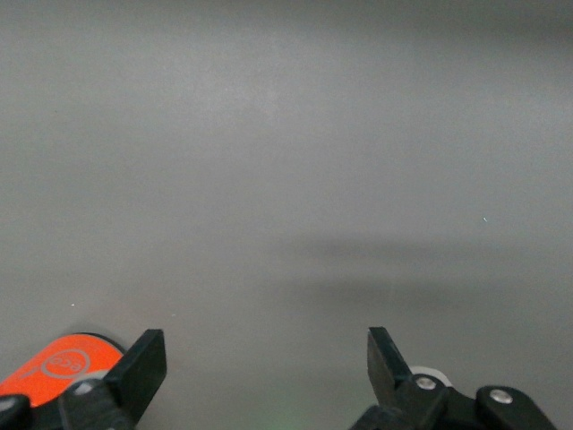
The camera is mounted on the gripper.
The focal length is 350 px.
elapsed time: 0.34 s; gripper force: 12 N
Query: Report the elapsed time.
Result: 0.34 s
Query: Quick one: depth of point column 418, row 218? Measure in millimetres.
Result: 559 mm
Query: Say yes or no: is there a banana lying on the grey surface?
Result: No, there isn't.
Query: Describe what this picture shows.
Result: A plain grey surface seen from above, with two black gripper fingers at the bottom edge and an orange cylindrical object partly in view at the lower left.
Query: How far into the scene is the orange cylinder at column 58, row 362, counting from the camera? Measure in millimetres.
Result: 544 mm
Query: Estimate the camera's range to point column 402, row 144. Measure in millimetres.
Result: 538 mm
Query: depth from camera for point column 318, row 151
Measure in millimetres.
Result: 546 mm
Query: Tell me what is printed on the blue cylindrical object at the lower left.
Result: The cylindrical object at the lower left is orange, not blue, and it has a pale oval logo on it.
